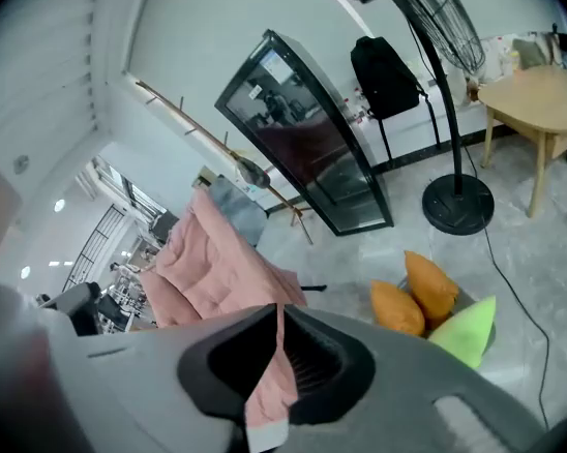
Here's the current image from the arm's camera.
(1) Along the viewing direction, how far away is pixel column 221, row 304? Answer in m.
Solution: 0.645
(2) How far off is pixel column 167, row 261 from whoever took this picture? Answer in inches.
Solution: 23.9
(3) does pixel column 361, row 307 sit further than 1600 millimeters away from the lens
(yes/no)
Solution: No.
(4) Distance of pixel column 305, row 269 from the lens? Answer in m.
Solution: 1.098
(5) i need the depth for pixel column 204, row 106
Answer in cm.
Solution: 117.9
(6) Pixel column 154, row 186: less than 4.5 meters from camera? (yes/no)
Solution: Yes.
